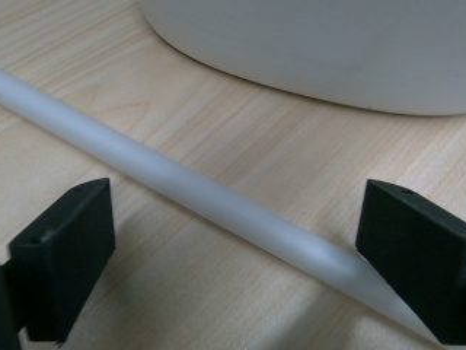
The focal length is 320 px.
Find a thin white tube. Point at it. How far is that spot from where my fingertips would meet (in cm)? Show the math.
Where the fingertips would meet: at (235, 196), depth ≈ 11.4 cm
Thin white tube: at (338, 267), depth ≈ 9.4 cm
Forward = object depth - fingertip depth = 9.4 - 11.4 = -2.0 cm
Right of the fingertips ≈ 2.9 cm
Down from the fingertips ≈ 2.0 cm
Total distance = √(forward² + right² + down²) = √((-2.0)² + 2.9² + 2.0²) = 4.1 cm
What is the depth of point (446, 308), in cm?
6.3
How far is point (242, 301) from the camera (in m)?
0.10
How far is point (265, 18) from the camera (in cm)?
10.6
